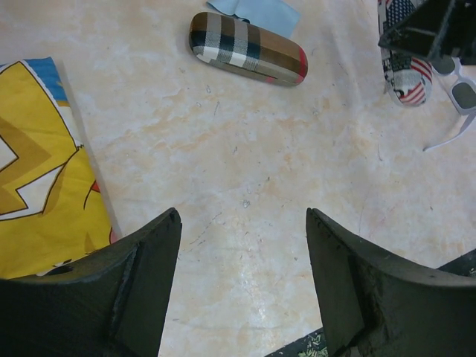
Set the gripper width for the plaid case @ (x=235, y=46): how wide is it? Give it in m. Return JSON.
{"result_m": 0.061}
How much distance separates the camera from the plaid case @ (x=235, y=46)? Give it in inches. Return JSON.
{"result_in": 13.2}
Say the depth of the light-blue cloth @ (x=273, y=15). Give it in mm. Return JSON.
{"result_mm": 407}
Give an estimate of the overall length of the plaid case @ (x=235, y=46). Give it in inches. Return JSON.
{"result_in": 6.1}
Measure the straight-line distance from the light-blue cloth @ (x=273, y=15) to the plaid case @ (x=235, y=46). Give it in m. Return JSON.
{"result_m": 0.118}
